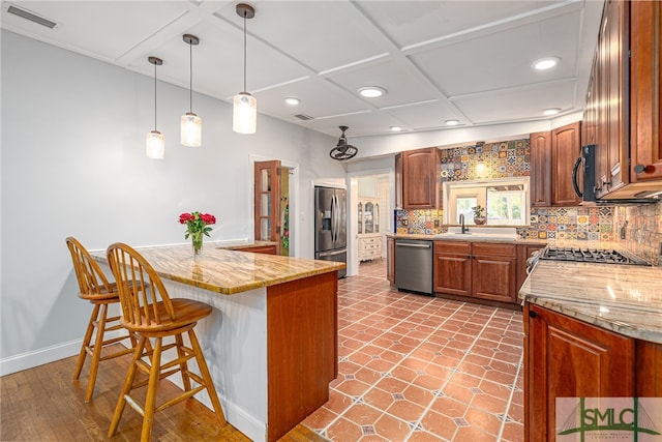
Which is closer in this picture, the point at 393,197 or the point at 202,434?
the point at 202,434

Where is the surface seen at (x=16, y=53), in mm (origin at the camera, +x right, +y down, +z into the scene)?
(-2451, -1304, 2461)

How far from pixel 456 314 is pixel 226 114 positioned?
3.72 metres

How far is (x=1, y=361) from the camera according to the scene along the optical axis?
241 centimetres

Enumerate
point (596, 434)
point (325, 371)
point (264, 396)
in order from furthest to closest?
point (325, 371)
point (264, 396)
point (596, 434)

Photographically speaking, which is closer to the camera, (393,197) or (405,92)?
(405,92)

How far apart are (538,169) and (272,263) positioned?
143 inches

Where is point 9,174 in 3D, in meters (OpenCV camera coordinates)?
(-2.47, -0.36, 2.43)

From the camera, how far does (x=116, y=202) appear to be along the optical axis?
2.99 m

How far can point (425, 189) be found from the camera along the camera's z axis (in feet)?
15.8

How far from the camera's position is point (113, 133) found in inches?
117

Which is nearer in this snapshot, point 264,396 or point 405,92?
point 264,396

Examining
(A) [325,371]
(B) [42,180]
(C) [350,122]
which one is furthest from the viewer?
(C) [350,122]

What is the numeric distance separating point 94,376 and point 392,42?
3.17 meters

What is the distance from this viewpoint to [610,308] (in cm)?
114

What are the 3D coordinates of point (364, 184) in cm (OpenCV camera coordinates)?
(90, -96, 842)

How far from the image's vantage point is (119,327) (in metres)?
2.00

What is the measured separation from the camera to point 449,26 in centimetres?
224

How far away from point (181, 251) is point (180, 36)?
1.82 metres

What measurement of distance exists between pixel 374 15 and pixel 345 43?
394 mm

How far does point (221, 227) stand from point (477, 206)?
3662mm

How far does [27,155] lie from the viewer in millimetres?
2506

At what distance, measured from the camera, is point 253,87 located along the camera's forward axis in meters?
3.40
